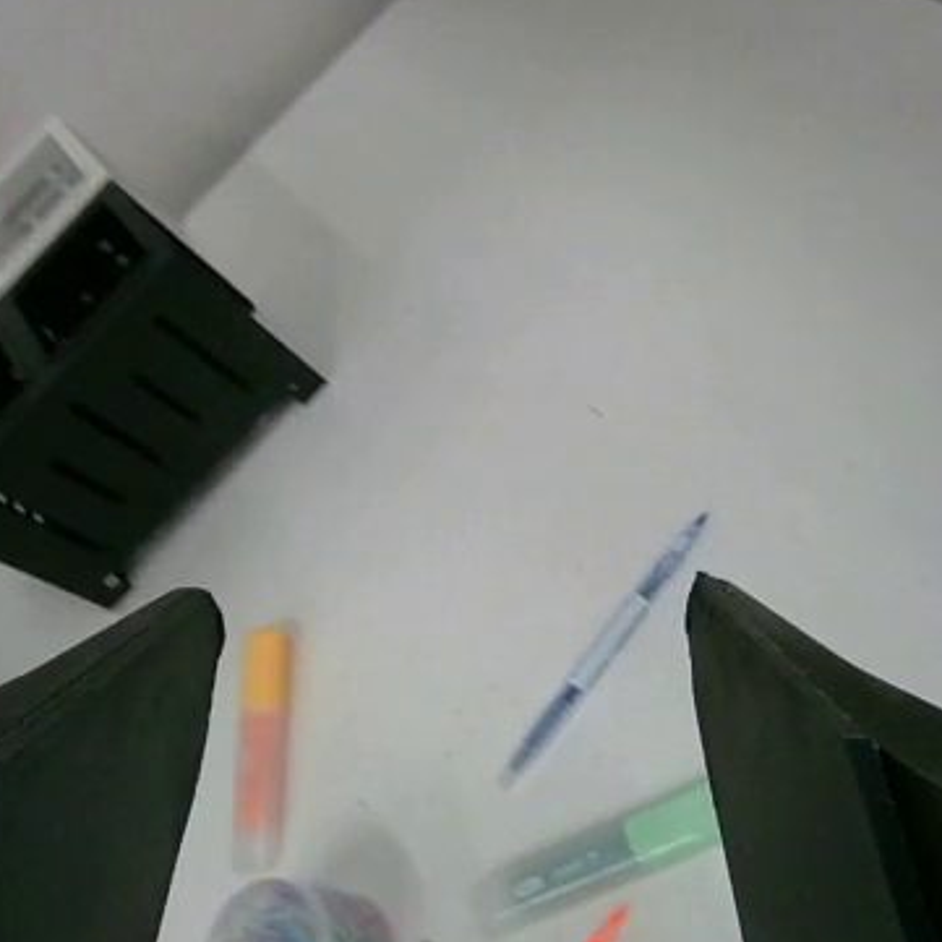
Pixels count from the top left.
Question: Can you confirm the grey-blue pen lies to the right of the end effector? Write 1 for yes and 0 for no.
Answer: 1

Question: Does the green highlighter appear on the left or right relative to the tool tip? Reply in plain English.
Answer: Horizontally, the green highlighter is offset from the gripper to the right.

Question: Tell me how far into the scene the grey-blue pen sits, measured from the camera. A rough figure will do. Reply in plain English.
Answer: Measured from the camera, the grey-blue pen is 45 cm away.

Question: How far does the arm still need to advance before the fingertips are even with the green highlighter? A rough figure will do. Reply in plain English.
Answer: The axial distance from the jaws to the green highlighter is 6 cm.

